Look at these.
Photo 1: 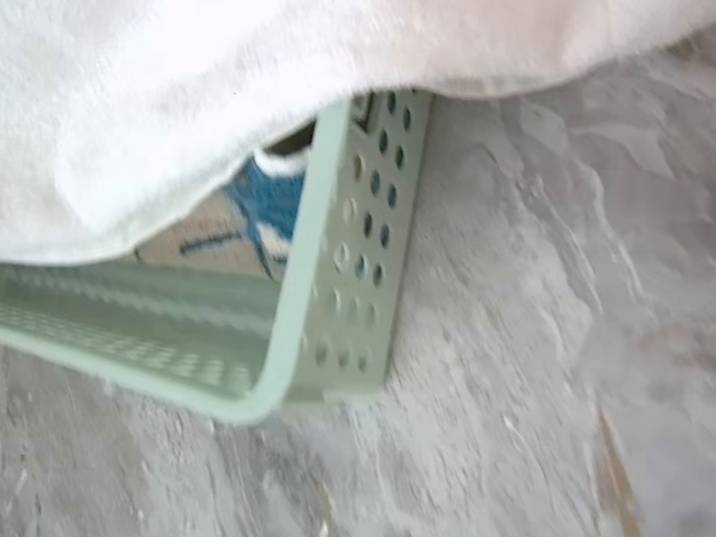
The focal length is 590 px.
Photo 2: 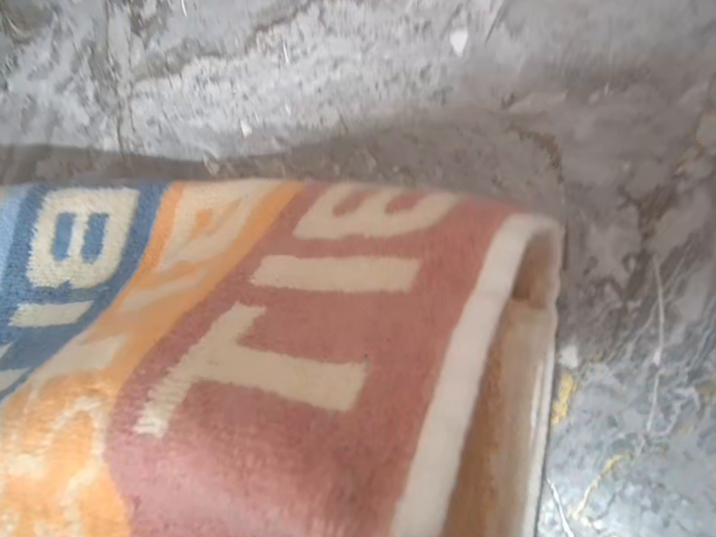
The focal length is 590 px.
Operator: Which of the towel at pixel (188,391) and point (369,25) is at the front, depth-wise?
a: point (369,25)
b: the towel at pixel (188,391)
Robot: b
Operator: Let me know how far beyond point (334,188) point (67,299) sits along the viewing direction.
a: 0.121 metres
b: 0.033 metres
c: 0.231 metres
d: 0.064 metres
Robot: b
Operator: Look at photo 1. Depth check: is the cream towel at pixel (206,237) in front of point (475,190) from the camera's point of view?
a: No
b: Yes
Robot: a
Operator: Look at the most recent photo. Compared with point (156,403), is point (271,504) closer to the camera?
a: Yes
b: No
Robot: a
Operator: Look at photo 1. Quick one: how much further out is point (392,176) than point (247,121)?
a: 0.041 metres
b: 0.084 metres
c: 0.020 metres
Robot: a
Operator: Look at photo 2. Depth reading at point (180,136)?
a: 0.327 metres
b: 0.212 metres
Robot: b
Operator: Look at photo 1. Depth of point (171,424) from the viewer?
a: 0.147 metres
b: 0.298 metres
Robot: b
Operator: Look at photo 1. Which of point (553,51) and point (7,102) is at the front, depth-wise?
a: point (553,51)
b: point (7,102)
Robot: a
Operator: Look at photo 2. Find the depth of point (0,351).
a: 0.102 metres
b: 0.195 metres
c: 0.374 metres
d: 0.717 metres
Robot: b
